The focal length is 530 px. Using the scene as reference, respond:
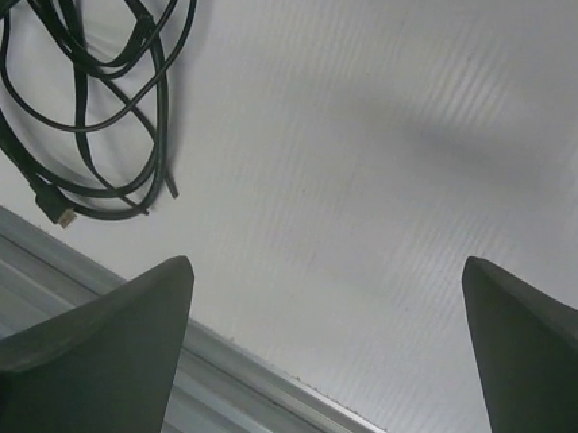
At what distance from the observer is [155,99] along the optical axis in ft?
0.967

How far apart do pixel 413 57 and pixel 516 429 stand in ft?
0.568

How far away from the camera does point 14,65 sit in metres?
0.332

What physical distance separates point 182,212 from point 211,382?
0.106 m

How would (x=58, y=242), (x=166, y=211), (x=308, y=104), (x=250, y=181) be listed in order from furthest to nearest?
(x=58, y=242)
(x=166, y=211)
(x=250, y=181)
(x=308, y=104)

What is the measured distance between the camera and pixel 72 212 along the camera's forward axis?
32.3 centimetres

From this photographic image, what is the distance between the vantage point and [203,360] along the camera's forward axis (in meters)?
0.323

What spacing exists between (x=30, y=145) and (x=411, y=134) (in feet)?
0.787

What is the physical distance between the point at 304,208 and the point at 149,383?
163 mm

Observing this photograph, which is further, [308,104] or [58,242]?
[58,242]

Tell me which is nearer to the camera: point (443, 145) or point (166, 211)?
point (443, 145)

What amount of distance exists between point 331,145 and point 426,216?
0.058 m

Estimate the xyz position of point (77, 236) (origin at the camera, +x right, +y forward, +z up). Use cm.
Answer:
(-13.3, 34.2, -1.3)

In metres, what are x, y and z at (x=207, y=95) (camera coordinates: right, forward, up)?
(-0.043, 0.281, 0.064)

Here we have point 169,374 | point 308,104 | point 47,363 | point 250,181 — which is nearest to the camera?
point 47,363

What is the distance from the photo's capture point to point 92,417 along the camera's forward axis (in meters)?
0.093

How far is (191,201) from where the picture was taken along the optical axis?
300mm

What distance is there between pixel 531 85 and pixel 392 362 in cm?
15.0

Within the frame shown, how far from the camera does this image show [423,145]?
0.240m

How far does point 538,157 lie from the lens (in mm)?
220

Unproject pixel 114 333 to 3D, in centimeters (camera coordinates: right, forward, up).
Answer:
(-3.3, 10.1, -2.2)

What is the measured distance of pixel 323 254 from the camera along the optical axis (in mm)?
273
